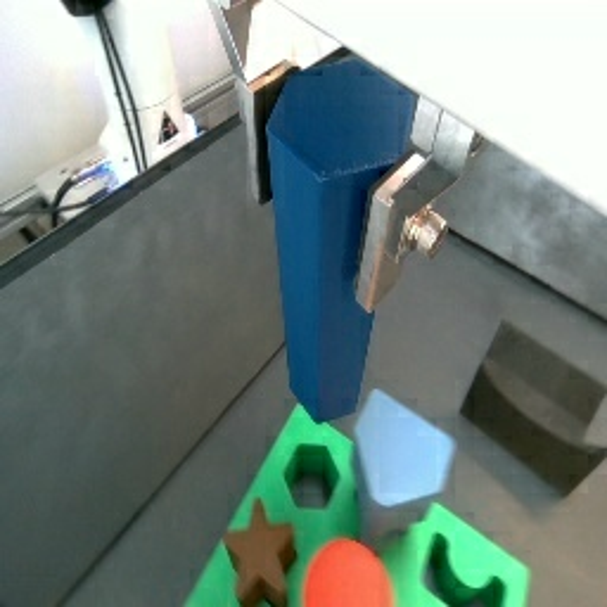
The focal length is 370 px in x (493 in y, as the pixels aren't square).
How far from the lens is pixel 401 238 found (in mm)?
117

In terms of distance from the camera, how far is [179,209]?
1.391ft

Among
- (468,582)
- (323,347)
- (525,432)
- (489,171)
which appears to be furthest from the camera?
(489,171)

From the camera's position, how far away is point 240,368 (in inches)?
17.87

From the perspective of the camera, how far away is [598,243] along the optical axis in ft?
1.662

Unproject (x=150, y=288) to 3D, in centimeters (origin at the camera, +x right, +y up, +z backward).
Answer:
(-15.8, 1.5, -40.2)

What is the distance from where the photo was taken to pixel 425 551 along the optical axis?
1.035ft

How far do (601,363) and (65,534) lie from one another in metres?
0.630

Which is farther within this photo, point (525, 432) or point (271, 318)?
point (271, 318)

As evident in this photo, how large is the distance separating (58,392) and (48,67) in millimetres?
565

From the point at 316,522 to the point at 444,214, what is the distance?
0.439 metres

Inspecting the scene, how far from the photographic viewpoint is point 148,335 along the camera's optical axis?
0.397 metres

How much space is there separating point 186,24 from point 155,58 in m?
0.446

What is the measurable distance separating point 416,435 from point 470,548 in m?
0.122

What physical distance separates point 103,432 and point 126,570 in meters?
0.102

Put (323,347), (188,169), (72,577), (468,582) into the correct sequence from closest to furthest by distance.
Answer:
(323,347) → (468,582) → (72,577) → (188,169)

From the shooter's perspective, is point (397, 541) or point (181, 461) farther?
point (181, 461)

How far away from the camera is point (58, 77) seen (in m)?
0.698

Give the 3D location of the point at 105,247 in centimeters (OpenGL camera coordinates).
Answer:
(-19.7, 4.5, -38.0)

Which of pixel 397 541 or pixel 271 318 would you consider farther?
pixel 271 318

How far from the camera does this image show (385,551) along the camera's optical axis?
31.6 centimetres

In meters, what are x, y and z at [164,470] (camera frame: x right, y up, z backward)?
(-0.142, -0.133, -0.399)

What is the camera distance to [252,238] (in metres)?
0.472
